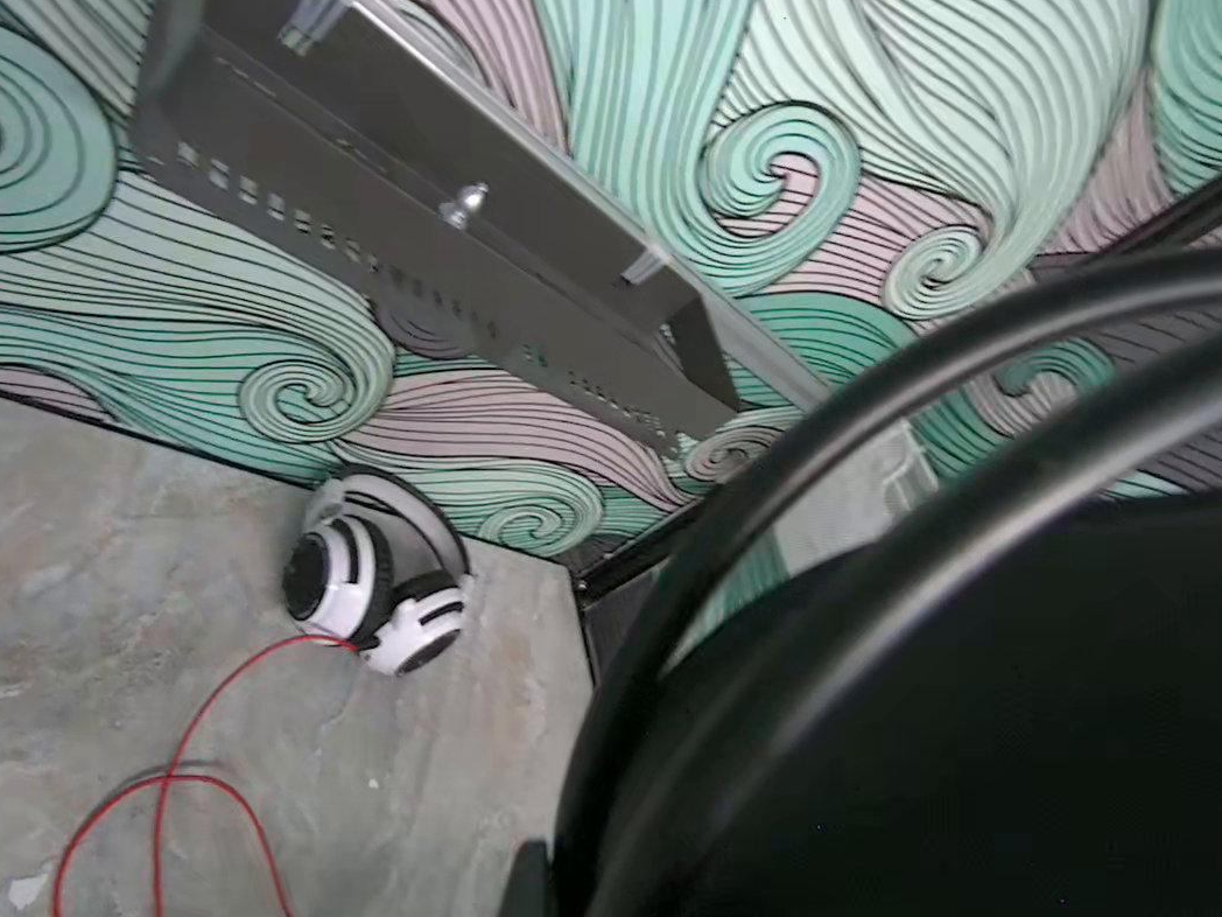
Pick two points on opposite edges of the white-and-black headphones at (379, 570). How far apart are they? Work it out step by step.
Real size ≈ 15.5 cm
Opposite edges: (303, 525), (463, 620)
Apparent size = √((463 − 303)² + (620 − 525)²) = 186 px
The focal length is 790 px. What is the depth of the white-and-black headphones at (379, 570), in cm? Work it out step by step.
Distance = focal length × real size / apparent size = 790 × 15.5 / 186 = 65.8 cm
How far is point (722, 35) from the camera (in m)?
0.504
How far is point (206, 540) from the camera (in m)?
0.644
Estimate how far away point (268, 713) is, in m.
0.609
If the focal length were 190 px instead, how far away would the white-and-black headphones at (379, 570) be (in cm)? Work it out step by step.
Distance = focal length × real size / apparent size = 190 × 15.5 / 186 = 15.8 cm
